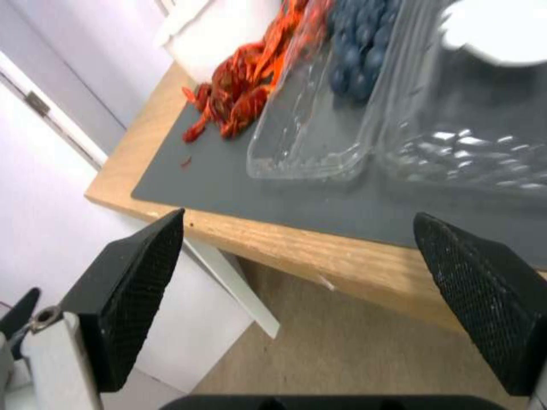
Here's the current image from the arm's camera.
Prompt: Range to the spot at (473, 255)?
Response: 0.085m.

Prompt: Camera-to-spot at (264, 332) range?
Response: 1.209m.

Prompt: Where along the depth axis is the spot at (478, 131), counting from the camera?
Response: 0.155m.

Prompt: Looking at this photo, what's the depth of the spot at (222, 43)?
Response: 0.403m.

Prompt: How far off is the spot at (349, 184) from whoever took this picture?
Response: 0.193m.

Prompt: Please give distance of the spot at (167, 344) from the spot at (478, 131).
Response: 1.198m.

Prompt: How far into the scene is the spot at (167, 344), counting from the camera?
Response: 1.121m.

